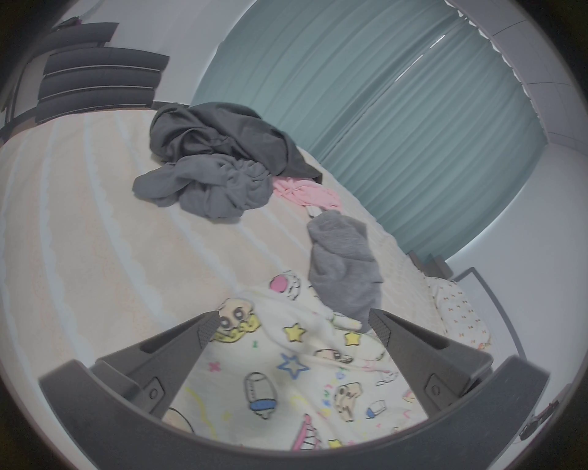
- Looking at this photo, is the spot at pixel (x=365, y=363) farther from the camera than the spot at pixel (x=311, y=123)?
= no
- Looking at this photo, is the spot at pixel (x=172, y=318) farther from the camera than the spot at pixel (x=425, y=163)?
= no
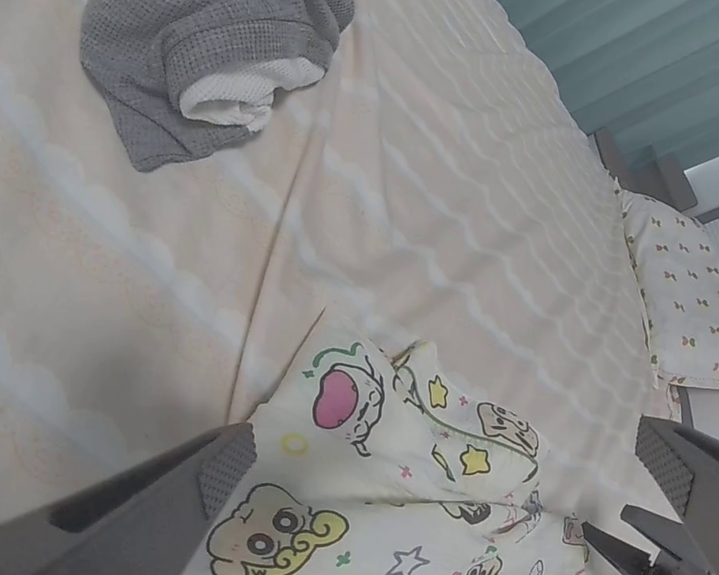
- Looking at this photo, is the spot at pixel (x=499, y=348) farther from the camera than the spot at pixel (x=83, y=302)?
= yes
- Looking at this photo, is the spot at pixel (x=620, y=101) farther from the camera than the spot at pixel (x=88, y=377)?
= yes
